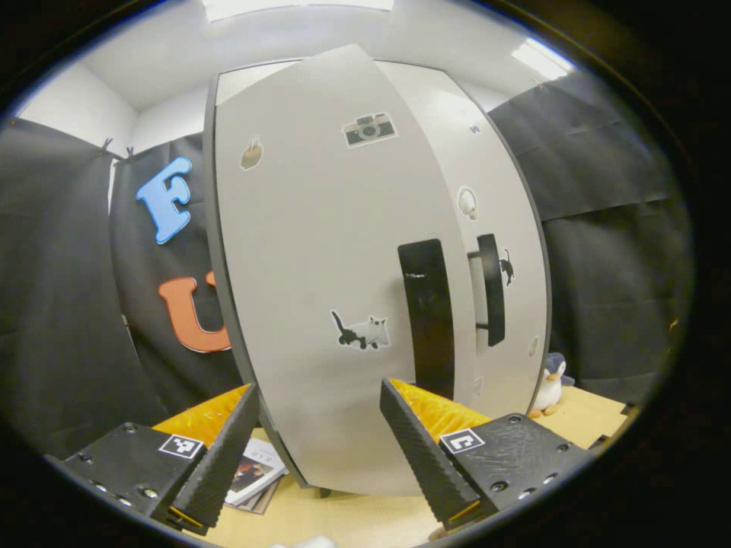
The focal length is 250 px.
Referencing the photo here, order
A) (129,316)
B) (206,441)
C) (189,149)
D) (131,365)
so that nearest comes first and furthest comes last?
(206,441) → (131,365) → (129,316) → (189,149)

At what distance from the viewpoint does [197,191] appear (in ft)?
2.137

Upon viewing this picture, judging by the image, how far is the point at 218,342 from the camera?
68.2 cm

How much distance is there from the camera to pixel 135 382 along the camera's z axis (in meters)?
0.441

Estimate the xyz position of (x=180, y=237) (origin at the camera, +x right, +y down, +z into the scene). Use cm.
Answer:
(-61.7, -14.8, 64.3)

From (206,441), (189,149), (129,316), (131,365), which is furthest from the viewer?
(189,149)

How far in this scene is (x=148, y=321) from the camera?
575 mm

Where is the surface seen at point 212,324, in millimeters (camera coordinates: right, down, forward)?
(-504, 196, 678)

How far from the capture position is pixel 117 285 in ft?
1.650

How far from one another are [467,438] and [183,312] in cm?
86.3

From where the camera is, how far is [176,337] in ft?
2.035

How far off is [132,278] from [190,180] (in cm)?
45.6

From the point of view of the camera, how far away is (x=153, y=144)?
1.867 ft

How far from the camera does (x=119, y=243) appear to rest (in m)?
0.515

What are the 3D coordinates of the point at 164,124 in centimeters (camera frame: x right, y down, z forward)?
(-83.2, -78.1, 59.3)

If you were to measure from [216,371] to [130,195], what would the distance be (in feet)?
2.728

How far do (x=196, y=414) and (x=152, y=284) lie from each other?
0.808 metres

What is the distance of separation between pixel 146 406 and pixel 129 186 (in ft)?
3.067

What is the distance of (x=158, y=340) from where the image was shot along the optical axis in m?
0.585

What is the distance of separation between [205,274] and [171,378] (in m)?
0.473

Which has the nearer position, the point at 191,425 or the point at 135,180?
the point at 191,425

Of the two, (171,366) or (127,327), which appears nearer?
(127,327)

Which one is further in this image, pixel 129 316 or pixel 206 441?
pixel 129 316
